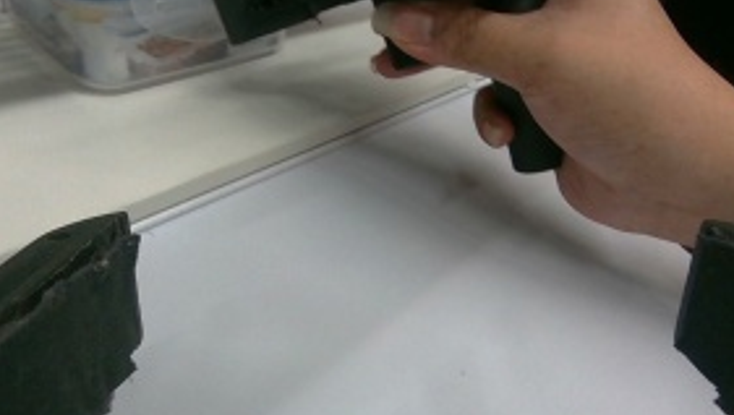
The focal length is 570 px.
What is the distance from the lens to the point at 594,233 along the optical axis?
0.267 meters

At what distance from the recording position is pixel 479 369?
7.50 inches

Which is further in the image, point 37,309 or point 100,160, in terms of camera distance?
point 100,160

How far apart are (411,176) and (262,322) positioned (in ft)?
0.372

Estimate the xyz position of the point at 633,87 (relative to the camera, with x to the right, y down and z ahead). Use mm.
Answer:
(86, -39, 185)

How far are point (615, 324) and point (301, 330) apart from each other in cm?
12.3

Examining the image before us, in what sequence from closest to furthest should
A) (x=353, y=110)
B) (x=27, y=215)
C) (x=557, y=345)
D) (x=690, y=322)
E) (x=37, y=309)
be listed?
1. (x=37, y=309)
2. (x=690, y=322)
3. (x=27, y=215)
4. (x=557, y=345)
5. (x=353, y=110)

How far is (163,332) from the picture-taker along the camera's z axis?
175mm

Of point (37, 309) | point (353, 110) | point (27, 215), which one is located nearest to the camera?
point (37, 309)

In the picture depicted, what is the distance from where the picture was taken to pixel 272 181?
245mm

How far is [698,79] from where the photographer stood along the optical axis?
0.185 metres

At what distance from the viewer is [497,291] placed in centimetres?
22.2

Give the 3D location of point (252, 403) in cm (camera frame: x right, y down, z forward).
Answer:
(-3.4, 5.7, 16.3)

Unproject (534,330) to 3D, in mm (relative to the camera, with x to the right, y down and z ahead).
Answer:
(62, 46, 210)

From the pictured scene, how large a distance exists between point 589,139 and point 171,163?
15.4 cm

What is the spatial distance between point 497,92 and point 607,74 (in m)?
0.052

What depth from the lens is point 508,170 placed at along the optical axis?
0.293 meters

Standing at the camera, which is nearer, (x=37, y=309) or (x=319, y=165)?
(x=37, y=309)

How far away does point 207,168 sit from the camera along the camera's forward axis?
0.726 feet

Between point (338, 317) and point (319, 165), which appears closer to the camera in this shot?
point (338, 317)

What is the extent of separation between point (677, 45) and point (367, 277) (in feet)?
0.434

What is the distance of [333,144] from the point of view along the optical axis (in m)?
0.271

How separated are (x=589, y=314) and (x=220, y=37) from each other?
0.201m
